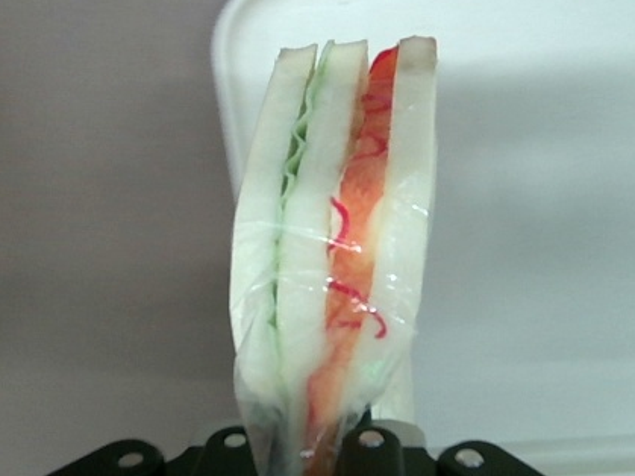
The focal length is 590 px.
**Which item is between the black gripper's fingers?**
Sandwich

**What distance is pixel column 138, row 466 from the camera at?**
112 millimetres

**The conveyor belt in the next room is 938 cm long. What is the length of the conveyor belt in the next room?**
The conveyor belt is 938 cm long.

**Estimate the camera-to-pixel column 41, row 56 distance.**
262 millimetres

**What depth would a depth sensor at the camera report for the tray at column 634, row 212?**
264 millimetres

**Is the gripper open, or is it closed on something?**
It is closed on something.

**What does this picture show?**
A wrapped sandwich with green and orange-red fillings is held by a black gripper above a white tray on a greyish surface.

